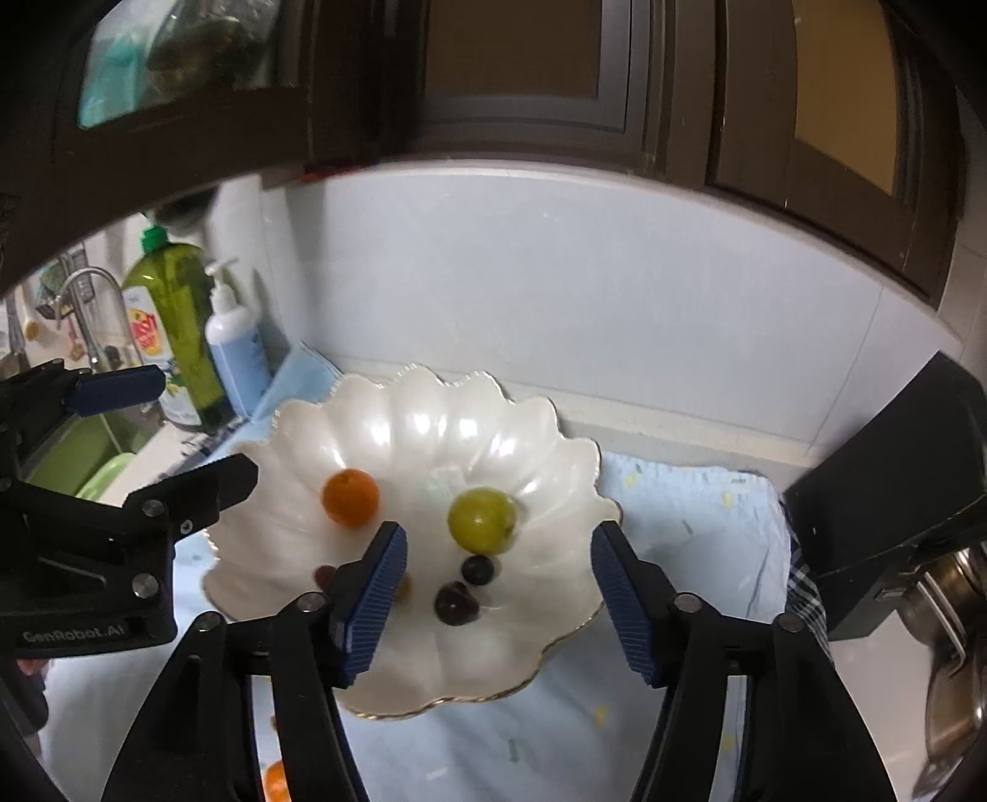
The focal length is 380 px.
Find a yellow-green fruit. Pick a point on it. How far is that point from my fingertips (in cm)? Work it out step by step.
Where the fingertips would meet: pixel (501, 529), depth ≈ 12.9 cm
Yellow-green fruit: pixel (481, 519), depth ≈ 24.3 cm
Ahead = object depth - fingertip depth = 24.3 - 12.9 = 11.4 cm
Right of the fingertips ≈ -1.2 cm
Down from the fingertips ≈ 2.5 cm
Straight-line distance = √(ahead² + right² + down²) = √(11.4² + (-1.2)² + 2.5²) = 11.7 cm
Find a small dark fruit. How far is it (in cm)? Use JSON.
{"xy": [457, 608], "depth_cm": 21.2}
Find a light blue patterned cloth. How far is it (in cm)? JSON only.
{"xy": [574, 736], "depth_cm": 16.6}
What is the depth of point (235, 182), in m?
0.26
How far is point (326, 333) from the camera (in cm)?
36.2
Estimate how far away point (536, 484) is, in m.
0.29
